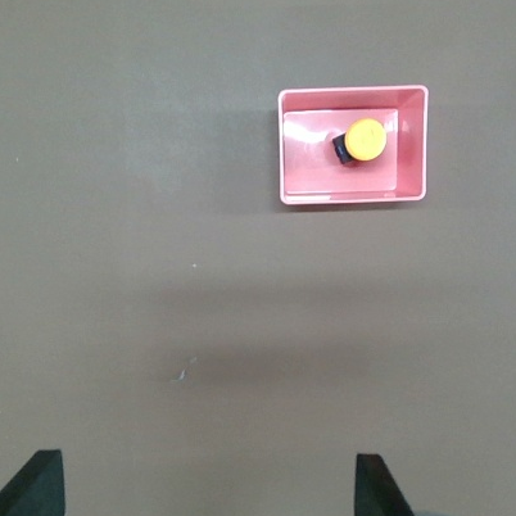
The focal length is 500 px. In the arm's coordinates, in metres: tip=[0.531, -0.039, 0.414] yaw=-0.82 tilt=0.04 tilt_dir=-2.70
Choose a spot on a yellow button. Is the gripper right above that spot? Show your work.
Yellow button: pixel (366, 140)
Where the gripper would land: (238, 281)
Error right in the picture ≈ 0.125 m
Error up in the picture ≈ 0.146 m
Picture right, in the arm's axes = (cos(yaw), sin(yaw)) = (cos(-0.82), sin(-0.82)) = (0.682, -0.731)
Picture up, in the arm's axes = (-sin(yaw), cos(yaw)) = (0.731, 0.682)
Move = error right × picture right + error up × picture up = 0.125 × (0.682, -0.731) + 0.146 × (0.731, 0.682) = (0.192, 0.008) m
Target = tip + move = (0.531, -0.039) + (0.192, 0.008) = (0.723, -0.031) m
Distance to move = √(0.192² + 0.008²) = 0.192 m
Lined up (within 0.02 m)? 0.192 ≥ 0.02, so no
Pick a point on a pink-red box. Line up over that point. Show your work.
Pink-red box: pixel (411, 144)
Where the gripper would land: (238, 281)
Error right in the picture ≈ 0.182 m
Error up in the picture ≈ 0.148 m
Picture right, in the arm's axes = (cos(yaw), sin(yaw)) = (cos(-0.82), sin(-0.82)) = (0.682, -0.731)
Picture up, in the arm's axes = (-sin(yaw), cos(yaw)) = (0.731, 0.682)
Move = error right × picture right + error up × picture up = 0.182 × (0.682, -0.731) + 0.148 × (0.731, 0.682) = (0.232, -0.032) m
Target = tip + move = (0.531, -0.039) + (0.232, -0.032) = (0.763, -0.071) m
Distance to move = √(0.232² + (-0.032)²) = 0.234 m
Already lined up (within 0.02 m)? 0.234 ≥ 0.02, so no
